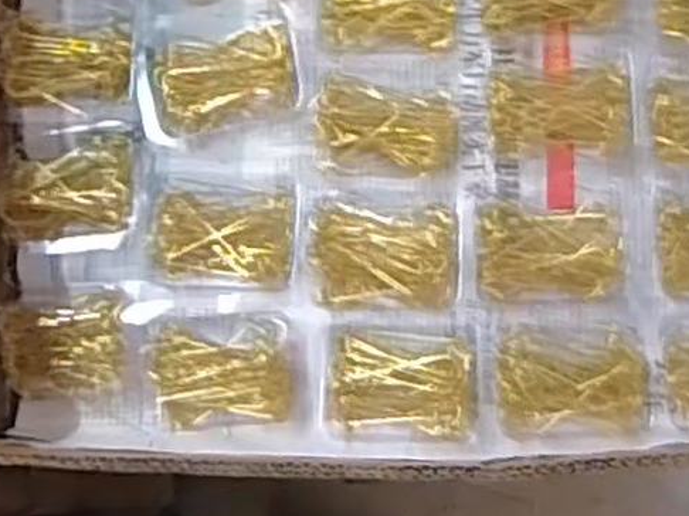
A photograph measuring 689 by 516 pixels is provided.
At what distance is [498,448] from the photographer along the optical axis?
469 mm

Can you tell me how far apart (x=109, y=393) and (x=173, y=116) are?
0.15m

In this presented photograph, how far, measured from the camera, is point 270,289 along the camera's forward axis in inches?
19.74

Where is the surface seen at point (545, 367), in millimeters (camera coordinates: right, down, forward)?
(97, 53, 457)

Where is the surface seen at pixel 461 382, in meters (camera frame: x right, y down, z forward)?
(0.057, 0.060, 0.462)

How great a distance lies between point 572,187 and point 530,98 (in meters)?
0.05

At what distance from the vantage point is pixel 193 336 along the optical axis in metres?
0.51

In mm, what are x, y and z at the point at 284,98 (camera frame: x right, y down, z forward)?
(-30, -82, 517)

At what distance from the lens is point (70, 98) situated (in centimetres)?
54.2

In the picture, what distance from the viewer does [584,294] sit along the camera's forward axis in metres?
0.49

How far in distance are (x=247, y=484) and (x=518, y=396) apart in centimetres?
69.2

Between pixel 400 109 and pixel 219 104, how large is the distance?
0.10 m

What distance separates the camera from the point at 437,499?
42.78 inches

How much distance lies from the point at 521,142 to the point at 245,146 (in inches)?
5.72

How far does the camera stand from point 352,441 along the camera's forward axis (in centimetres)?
48.7

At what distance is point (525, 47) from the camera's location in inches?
20.28

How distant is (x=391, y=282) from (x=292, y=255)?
5.4 centimetres

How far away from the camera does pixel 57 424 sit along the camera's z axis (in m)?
0.54
